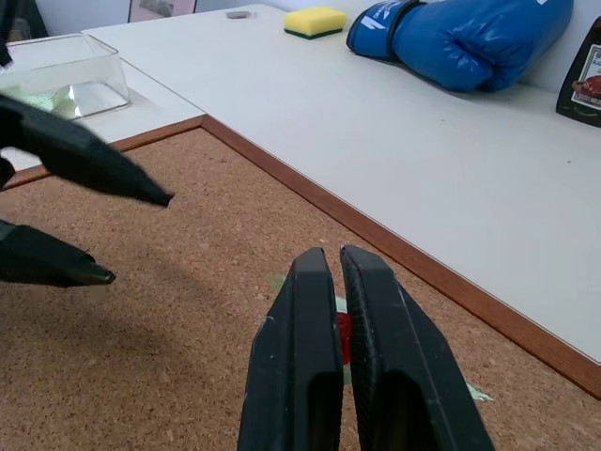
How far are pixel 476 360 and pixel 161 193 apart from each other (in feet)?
0.54

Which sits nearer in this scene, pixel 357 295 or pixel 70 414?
pixel 357 295

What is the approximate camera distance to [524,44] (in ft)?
1.45

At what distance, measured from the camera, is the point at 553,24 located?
0.46 m

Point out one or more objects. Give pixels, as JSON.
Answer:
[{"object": "red pushpin", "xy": [344, 325]}]

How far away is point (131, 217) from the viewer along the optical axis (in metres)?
0.25

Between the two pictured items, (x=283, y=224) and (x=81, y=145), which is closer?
(x=81, y=145)

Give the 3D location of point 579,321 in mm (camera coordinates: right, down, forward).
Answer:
(174, 60, 224)

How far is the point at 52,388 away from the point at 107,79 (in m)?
0.38

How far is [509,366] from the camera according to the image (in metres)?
0.18

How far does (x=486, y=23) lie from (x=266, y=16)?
523mm

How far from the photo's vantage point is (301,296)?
72 mm

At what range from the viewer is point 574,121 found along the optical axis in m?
0.44

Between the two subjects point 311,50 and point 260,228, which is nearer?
point 260,228

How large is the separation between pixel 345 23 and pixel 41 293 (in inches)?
28.48

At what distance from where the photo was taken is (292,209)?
262 mm

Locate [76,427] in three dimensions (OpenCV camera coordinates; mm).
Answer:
(-88, 82, 148)

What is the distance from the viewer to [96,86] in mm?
430
